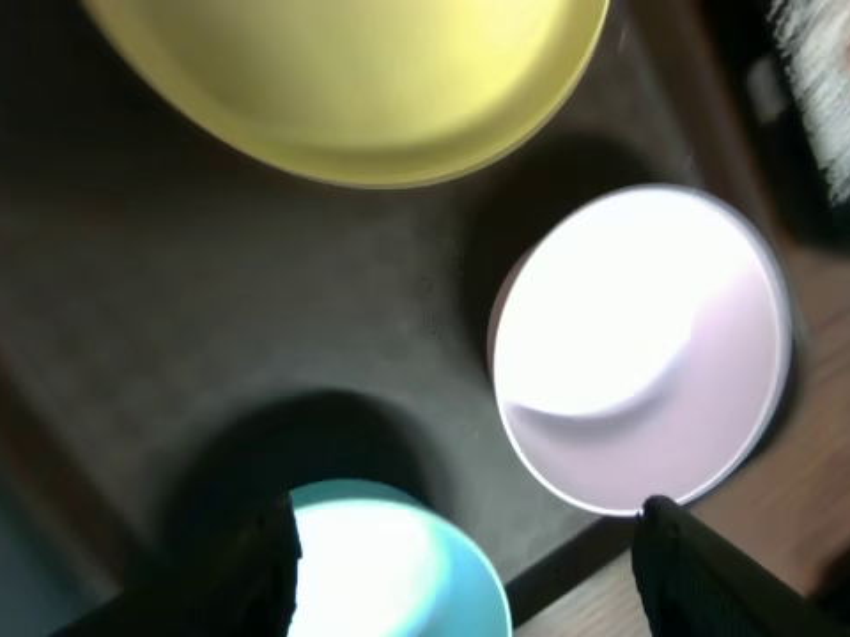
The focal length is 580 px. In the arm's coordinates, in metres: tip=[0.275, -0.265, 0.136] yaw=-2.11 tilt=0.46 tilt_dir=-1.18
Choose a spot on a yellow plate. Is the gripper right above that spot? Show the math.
Yellow plate: at (367, 91)
Where the gripper would land: (364, 373)
Gap right in the picture: about 0.000 m
Gap up in the picture: about 0.106 m
Picture right, in the arm's axes = (cos(yaw), sin(yaw)) = (cos(-2.11), sin(-2.11)) = (-0.513, -0.858)
Picture up, in the arm's axes = (-sin(yaw), cos(yaw)) = (0.858, -0.513)
Move = gap right * picture right + gap up * picture up = 0.000 * (-0.513, -0.858) + 0.106 * (0.858, -0.513) = (0.091, -0.054) m
New position = tip + move = (0.275, -0.265) + (0.091, -0.054) = (0.366, -0.319) m
Distance to move = sqrt(0.091^2 + (-0.054)^2) = 0.106 m
Lined up (within 0.02 m)? 0.106 >= 0.02, so no
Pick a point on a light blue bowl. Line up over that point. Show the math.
Light blue bowl: at (399, 577)
Where the gripper would land: (364, 373)
Gap right in the picture: about 0.013 m
Gap up in the picture: about -0.086 m
Picture right, in the arm's axes = (cos(yaw), sin(yaw)) = (cos(-2.11), sin(-2.11)) = (-0.513, -0.858)
Picture up, in the arm's axes = (-sin(yaw), cos(yaw)) = (0.858, -0.513)
Move = gap right * picture right + gap up * picture up = 0.013 * (-0.513, -0.858) + (-0.086) * (0.858, -0.513) = (-0.080, 0.033) m
New position = tip + move = (0.275, -0.265) + (-0.080, 0.033) = (0.195, -0.232) m
Distance to move = sqrt((-0.080)^2 + 0.033^2) = 0.087 m
Lined up before moving (within 0.02 m)? 0.087 >= 0.02, so no
